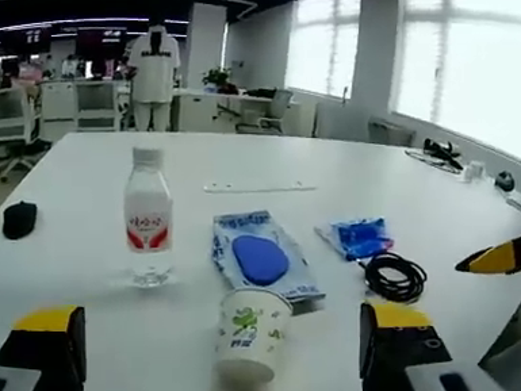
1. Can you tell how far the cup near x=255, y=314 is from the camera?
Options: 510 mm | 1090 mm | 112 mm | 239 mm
239 mm
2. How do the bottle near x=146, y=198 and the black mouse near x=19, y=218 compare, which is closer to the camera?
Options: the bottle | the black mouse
the bottle
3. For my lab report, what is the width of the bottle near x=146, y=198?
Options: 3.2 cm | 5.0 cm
5.0 cm
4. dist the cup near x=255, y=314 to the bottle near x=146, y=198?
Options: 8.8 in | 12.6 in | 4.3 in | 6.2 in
6.2 in
